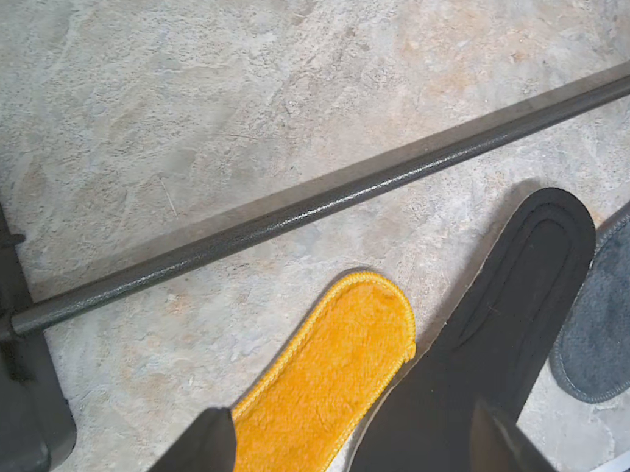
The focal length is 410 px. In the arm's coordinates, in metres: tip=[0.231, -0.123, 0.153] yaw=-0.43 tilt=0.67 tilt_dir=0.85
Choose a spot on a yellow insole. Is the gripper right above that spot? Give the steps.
Yellow insole: at (295, 420)
Where the gripper would land: (299, 330)
Gap right in the image ≈ -0.002 m
Gap up in the image ≈ -0.044 m
Image right, in the arm's axes = (cos(yaw), sin(yaw)) = (cos(-0.43), sin(-0.43)) = (0.909, -0.417)
Image up, in the arm's axes = (-sin(yaw), cos(yaw)) = (0.417, 0.909)
Move = gap right × image right + gap up × image up = -0.002 × (0.909, -0.417) + (-0.044) × (0.417, 0.909) = (-0.020, -0.039) m
New position = tip + move = (0.231, -0.123) + (-0.020, -0.039) = (0.211, -0.162) m
Length of the move = √((-0.020)² + (-0.039)²) = 0.044 m
Lined up (within 0.02 m)? 0.044 ≥ 0.02, so no
